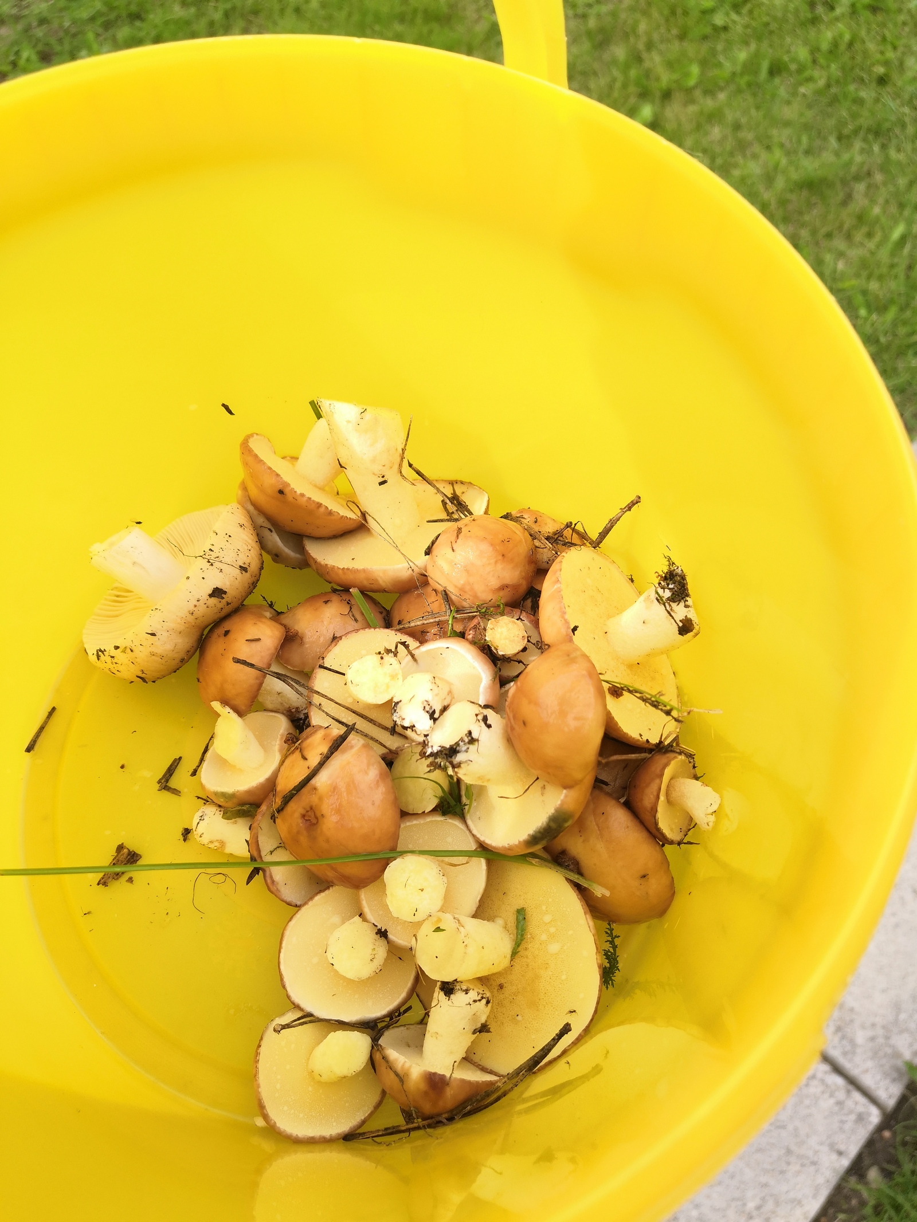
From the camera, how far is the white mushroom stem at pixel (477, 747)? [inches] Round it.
About 15 in from the camera.

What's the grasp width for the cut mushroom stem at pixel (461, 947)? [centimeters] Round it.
Close to 2 cm.

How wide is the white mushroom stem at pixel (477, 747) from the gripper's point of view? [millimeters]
Maybe 23 mm.

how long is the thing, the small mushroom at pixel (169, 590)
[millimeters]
I'd put the small mushroom at pixel (169, 590) at 77 mm.

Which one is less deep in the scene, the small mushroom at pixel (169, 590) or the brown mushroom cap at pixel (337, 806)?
Should be the brown mushroom cap.

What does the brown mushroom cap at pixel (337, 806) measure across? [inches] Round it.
About 2 in.

